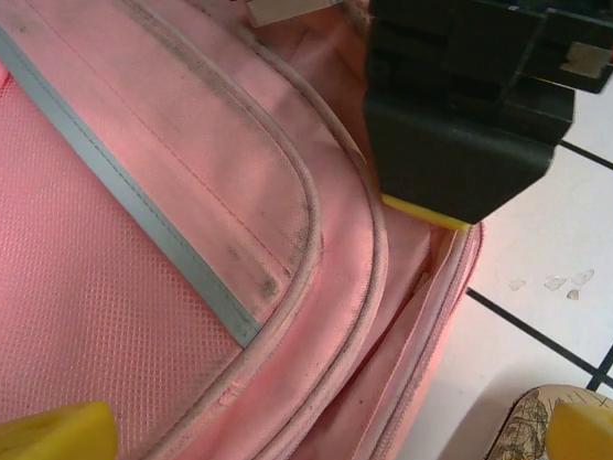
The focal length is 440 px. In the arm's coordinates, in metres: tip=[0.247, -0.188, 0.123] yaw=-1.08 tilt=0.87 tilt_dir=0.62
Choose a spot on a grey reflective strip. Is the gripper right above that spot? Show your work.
Grey reflective strip: pixel (137, 193)
Spot straight below the gripper: (347, 432)
Gap right in the picture ≈ -0.078 m
Gap up in the picture ≈ 0.086 m
Picture right, in the arm's axes = (cos(yaw), sin(yaw)) = (cos(-1.08), sin(-1.08)) = (0.471, -0.882)
Picture up, in the arm's axes = (-sin(yaw), cos(yaw)) = (0.882, 0.471)
Move = gap right · picture right + gap up · picture up = -0.078 · (0.471, -0.882) + 0.086 · (0.882, 0.471) = (0.039, 0.109) m
New position = tip + move = (0.247, -0.188) + (0.039, 0.109) = (0.286, -0.079) m
Length of the move = √(0.039² + 0.109²) = 0.116 m
Lined up (within 0.02 m)? 0.116 ≥ 0.02, so no
